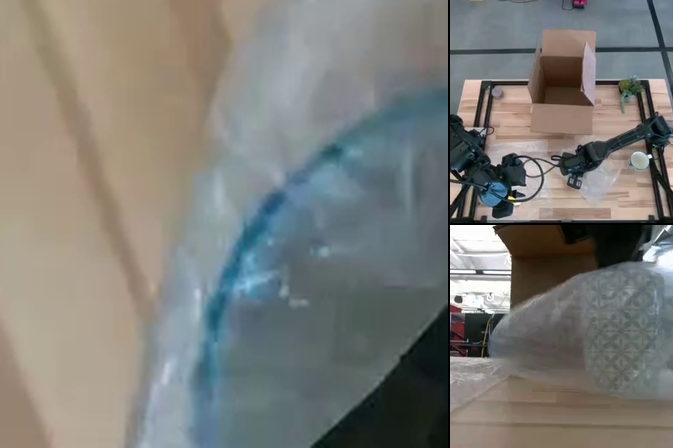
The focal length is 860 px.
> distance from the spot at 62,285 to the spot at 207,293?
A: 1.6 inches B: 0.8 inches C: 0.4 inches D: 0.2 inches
A
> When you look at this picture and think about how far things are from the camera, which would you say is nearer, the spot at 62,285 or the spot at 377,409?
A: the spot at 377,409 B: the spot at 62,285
A
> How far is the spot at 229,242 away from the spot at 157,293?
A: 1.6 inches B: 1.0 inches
B
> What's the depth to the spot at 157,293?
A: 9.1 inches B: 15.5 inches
A
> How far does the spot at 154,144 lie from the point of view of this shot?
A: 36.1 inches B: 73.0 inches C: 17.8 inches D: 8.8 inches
D
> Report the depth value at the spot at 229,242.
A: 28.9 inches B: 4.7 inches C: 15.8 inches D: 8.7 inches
D
